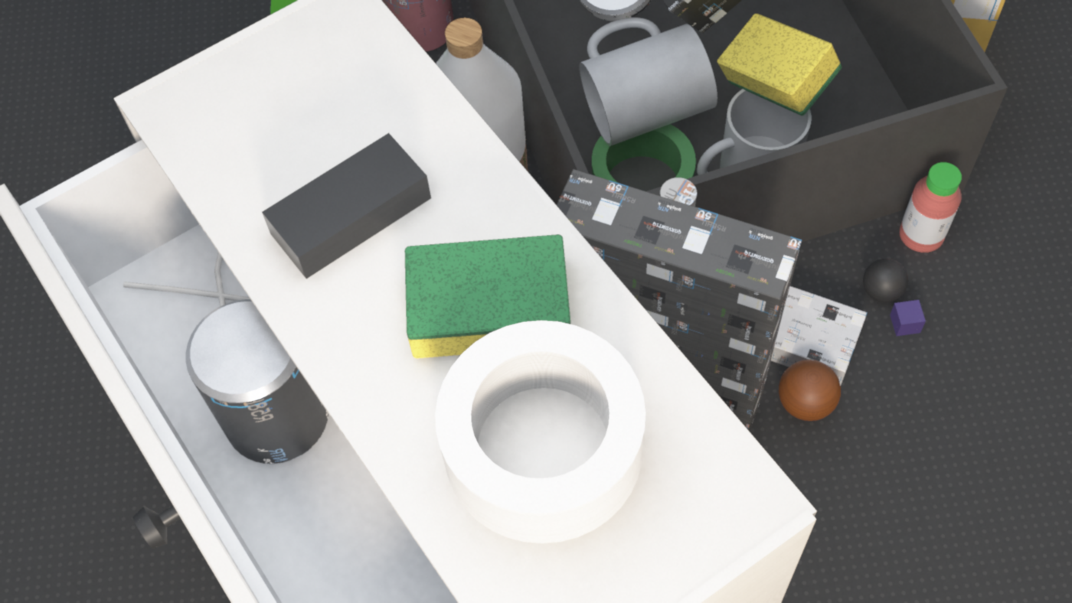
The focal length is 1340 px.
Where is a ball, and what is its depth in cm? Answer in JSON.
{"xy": [809, 389], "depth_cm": 121.5}
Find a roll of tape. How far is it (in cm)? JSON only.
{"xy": [537, 367], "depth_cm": 76.7}
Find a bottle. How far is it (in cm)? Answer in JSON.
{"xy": [932, 208], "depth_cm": 127.9}
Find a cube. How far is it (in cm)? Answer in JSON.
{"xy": [907, 317], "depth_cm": 128.1}
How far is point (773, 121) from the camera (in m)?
1.38
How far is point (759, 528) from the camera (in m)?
0.74
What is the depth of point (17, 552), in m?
1.23
